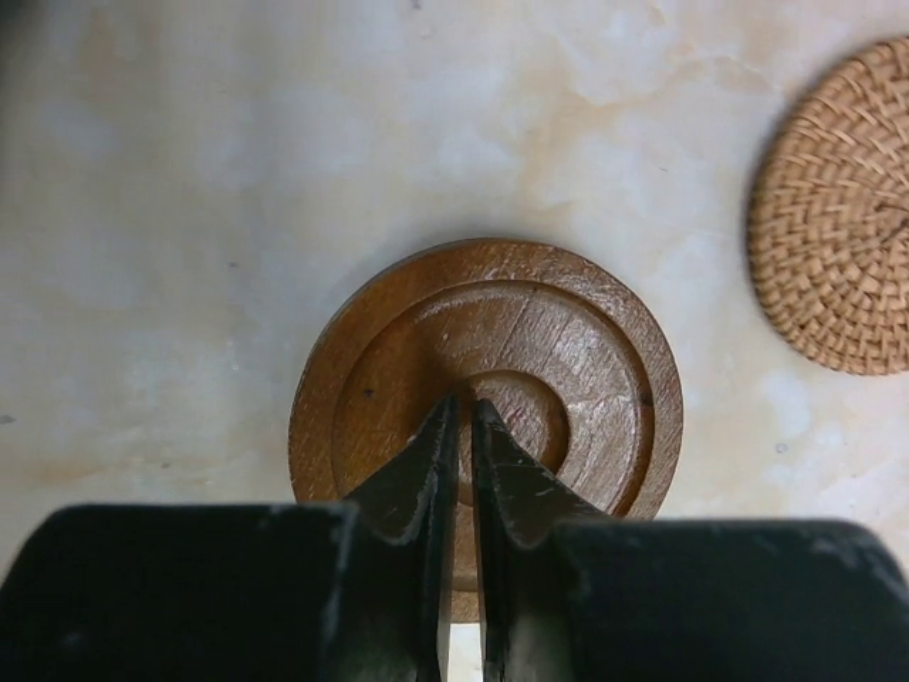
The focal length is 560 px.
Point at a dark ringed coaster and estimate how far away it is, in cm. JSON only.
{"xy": [568, 357], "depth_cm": 15.0}
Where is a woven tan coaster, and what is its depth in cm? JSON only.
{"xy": [838, 213], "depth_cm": 16.1}
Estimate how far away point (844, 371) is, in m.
0.172
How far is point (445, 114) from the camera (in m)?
0.140
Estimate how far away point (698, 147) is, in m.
0.154
